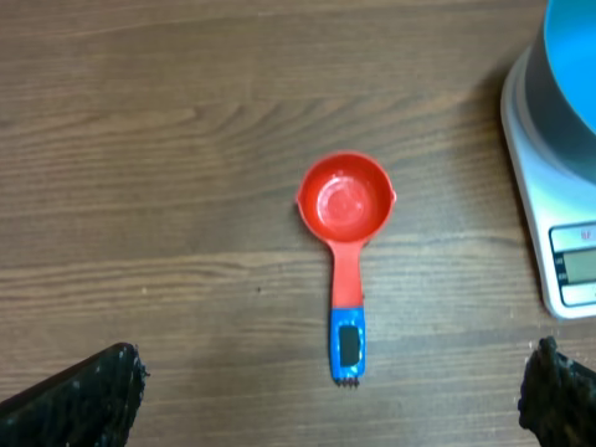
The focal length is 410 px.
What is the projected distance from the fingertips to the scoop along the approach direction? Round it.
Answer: 20 centimeters
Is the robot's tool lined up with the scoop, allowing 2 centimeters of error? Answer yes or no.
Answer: No
